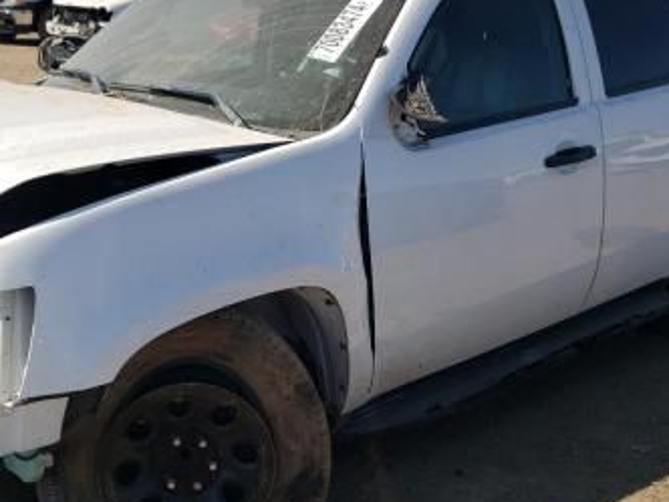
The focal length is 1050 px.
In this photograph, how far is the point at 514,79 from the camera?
3912 mm

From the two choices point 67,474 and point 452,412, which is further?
point 452,412

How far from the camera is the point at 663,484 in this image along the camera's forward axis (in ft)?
13.1

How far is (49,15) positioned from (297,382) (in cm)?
1891

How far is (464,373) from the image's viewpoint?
3.89m

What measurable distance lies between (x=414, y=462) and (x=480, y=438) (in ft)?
1.21

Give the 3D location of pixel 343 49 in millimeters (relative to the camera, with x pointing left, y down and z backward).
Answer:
(-30, -682, -3558)

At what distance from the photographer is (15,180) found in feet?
9.07

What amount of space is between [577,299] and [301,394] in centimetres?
154

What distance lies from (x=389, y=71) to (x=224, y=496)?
1.45 meters

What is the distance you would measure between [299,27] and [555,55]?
3.35 feet

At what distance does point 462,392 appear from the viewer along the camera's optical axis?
376 centimetres

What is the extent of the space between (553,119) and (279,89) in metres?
1.08

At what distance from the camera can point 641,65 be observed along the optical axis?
177 inches

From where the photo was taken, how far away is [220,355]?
313 centimetres

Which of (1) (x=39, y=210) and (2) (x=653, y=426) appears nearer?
(1) (x=39, y=210)

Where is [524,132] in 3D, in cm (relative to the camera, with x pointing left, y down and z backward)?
(-69, -43, -383)

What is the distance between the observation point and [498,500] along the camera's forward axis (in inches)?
149

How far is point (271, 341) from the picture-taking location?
3193 mm

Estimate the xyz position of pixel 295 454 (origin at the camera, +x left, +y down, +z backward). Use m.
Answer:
(0.12, 0.64, -3.30)

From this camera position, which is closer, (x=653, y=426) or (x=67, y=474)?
(x=67, y=474)
